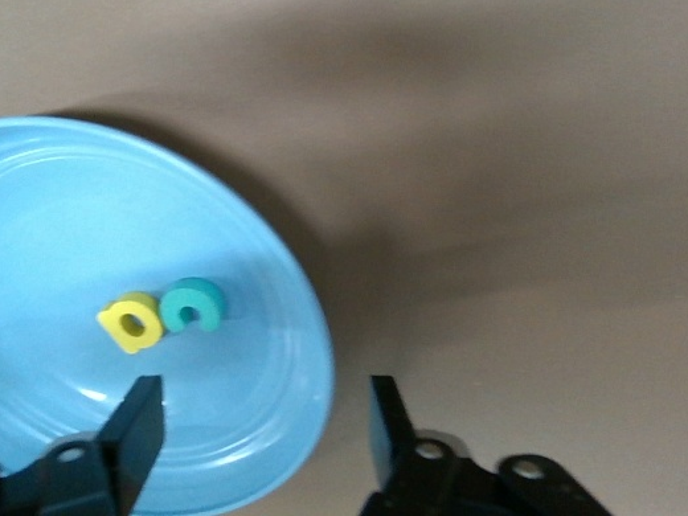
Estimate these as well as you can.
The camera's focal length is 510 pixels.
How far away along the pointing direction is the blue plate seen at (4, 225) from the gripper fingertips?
4.7 cm from the fingertips.

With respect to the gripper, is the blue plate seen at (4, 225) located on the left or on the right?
Left.

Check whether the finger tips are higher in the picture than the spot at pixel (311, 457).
Yes.

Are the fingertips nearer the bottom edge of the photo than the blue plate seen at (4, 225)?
Yes.

